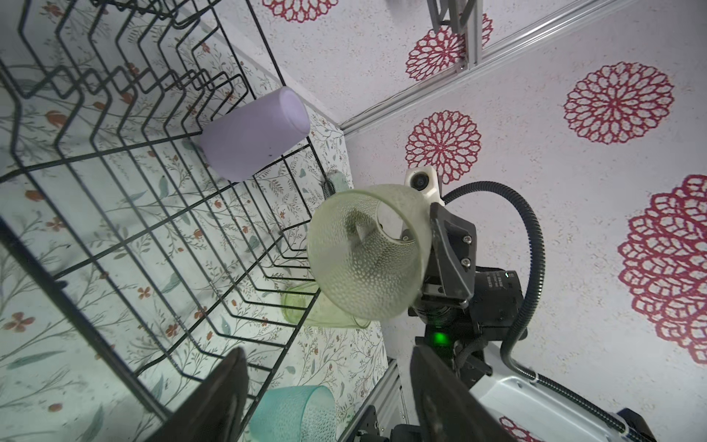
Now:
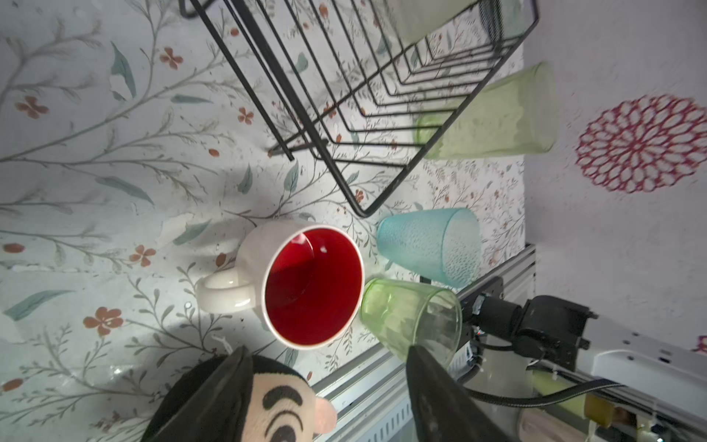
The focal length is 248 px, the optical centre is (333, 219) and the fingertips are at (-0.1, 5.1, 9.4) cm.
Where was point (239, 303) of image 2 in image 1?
out of view
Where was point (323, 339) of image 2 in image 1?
out of view
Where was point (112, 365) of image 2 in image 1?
out of view
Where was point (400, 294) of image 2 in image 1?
out of view
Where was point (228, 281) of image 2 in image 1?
out of view
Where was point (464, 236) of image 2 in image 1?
[324, 404]
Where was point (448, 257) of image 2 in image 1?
[314, 428]
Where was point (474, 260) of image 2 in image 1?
[333, 427]
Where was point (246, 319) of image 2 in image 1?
out of view
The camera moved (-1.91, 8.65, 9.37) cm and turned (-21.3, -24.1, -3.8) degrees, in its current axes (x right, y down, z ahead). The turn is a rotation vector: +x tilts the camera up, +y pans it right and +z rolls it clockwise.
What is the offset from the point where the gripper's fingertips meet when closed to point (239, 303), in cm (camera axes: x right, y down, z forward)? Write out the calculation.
Match in image 1: out of view, so can't triangulate
Depth by eye ≈ 15.6 cm
Right of the camera ≈ -5.9 cm
Down from the camera ≈ 5.0 cm
Offset = (right, down, depth) - fingertips = (-5.9, 5.0, 15.6) - (-0.1, 5.1, 9.4) = (-5.8, -0.1, 6.2) cm
Would closing now pinch that exact spot? no
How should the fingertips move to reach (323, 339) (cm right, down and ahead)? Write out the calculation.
Match in image 1: out of view, so can't triangulate
Depth by eye ≈ 18.3 cm
Right of the camera ≈ -0.7 cm
Down from the camera ≈ 8.3 cm
Offset = (right, down, depth) - fingertips = (-0.7, 8.3, 18.3) - (-0.1, 5.1, 9.4) = (-0.6, 3.2, 8.9) cm
Would closing now pinch that exact spot? no
